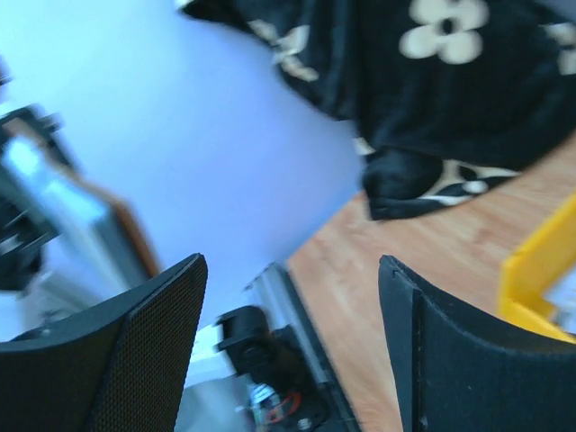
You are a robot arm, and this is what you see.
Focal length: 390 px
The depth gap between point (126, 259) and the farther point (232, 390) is 0.491 m.
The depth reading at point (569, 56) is 0.510 m.
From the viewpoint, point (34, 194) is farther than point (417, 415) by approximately 0.158 m.
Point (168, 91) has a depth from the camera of 0.695 m.
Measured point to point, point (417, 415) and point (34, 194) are 0.257 m apart.
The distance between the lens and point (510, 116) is 0.514 m.
